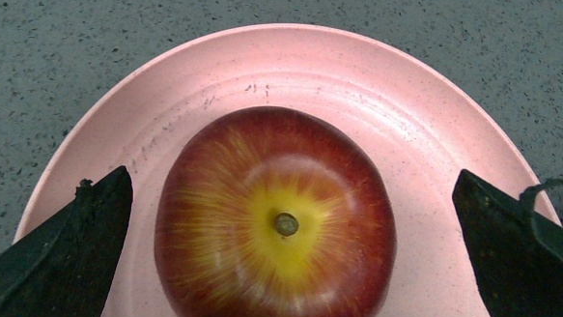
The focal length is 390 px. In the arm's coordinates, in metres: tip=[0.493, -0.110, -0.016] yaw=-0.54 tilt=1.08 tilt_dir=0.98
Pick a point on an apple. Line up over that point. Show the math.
Apple: pixel (276, 227)
Spot straight below the gripper: (289, 187)
Offset right in the image ≈ -0.003 m
Offset up in the image ≈ -0.010 m
Image right, in the arm's axes = (cos(yaw), sin(yaw)) = (cos(-0.54), sin(-0.54)) = (0.858, -0.514)
Image up, in the arm's axes = (-sin(yaw), cos(yaw)) = (0.514, 0.858)
Move = offset right * image right + offset up * image up = -0.003 * (0.858, -0.514) + (-0.010) * (0.514, 0.858) = (-0.008, -0.007) m
New position = tip + move = (0.493, -0.110) + (-0.008, -0.007) = (0.485, -0.117) m
Distance to move = sqrt((-0.008)^2 + (-0.007)^2) = 0.011 m
Lined up already (within 0.02 m)? 0.011 < 0.02, so yes
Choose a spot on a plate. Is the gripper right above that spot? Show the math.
Plate: pixel (422, 130)
Spot straight below the gripper: (289, 187)
Offset right in the image ≈ 0.080 m
Offset up in the image ≈ 0.055 m
Image right, in the arm's axes = (cos(yaw), sin(yaw)) = (cos(-0.54), sin(-0.54)) = (0.858, -0.514)
Image up, in the arm's axes = (-sin(yaw), cos(yaw)) = (0.514, 0.858)
Move = offset right * image right + offset up * image up = 0.080 * (0.858, -0.514) + 0.055 * (0.514, 0.858) = (0.097, 0.006) m
New position = tip + move = (0.493, -0.110) + (0.097, 0.006) = (0.590, -0.104) m
Distance to move = sqrt(0.097^2 + 0.006^2) = 0.097 m
Lined up (within 0.02 m)? 0.097 >= 0.02, so no
